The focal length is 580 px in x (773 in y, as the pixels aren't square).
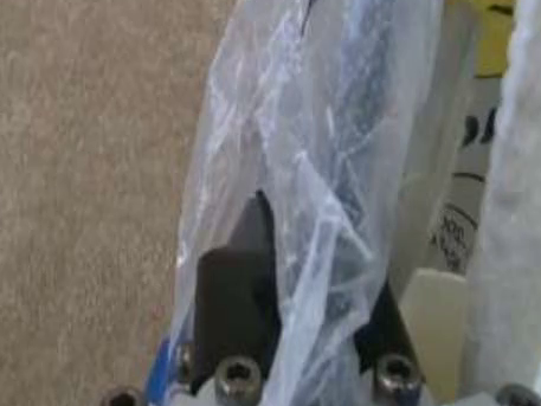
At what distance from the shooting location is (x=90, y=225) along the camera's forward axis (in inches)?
16.22

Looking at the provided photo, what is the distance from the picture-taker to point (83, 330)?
382 mm

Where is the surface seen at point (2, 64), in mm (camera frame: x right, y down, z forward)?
(-208, -81, 440)

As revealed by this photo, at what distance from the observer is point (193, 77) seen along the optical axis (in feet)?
1.61

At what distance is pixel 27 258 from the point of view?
1.275 feet

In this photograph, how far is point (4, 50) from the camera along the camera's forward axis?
0.45m

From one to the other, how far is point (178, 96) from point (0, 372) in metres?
0.21

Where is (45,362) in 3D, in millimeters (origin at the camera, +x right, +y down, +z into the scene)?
(-148, 79, 367)

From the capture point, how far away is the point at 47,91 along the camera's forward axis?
443 mm

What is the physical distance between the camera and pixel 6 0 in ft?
1.52

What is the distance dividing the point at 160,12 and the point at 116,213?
0.15m

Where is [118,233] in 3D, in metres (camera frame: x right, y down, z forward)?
(-0.111, 0.017, 0.416)

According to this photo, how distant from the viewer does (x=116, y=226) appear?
0.42 metres

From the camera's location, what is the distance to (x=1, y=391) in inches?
13.86
